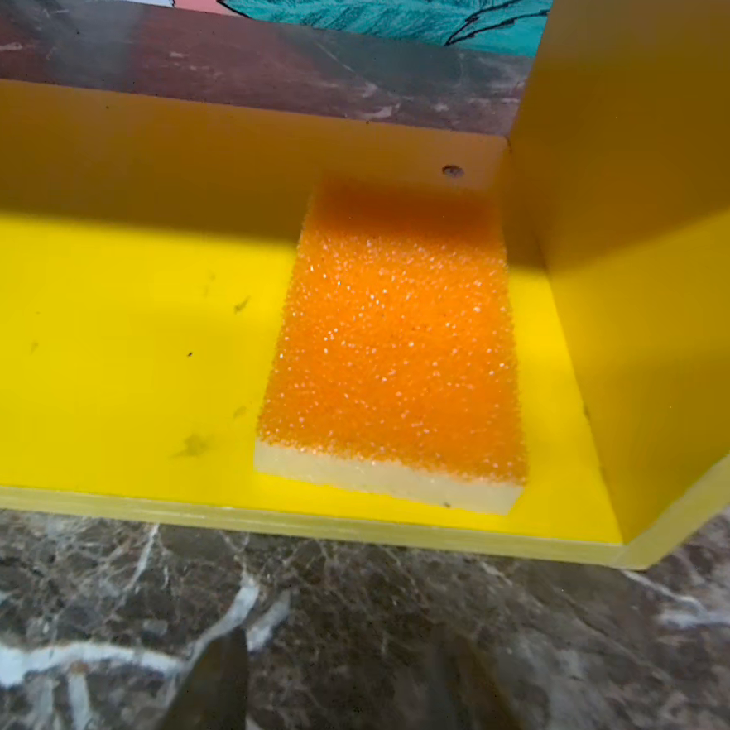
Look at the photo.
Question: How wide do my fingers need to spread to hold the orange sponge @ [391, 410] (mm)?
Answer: Somewhere near 67 millimeters.

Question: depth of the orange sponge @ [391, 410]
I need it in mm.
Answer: It's roughly 146 millimeters from the lens.

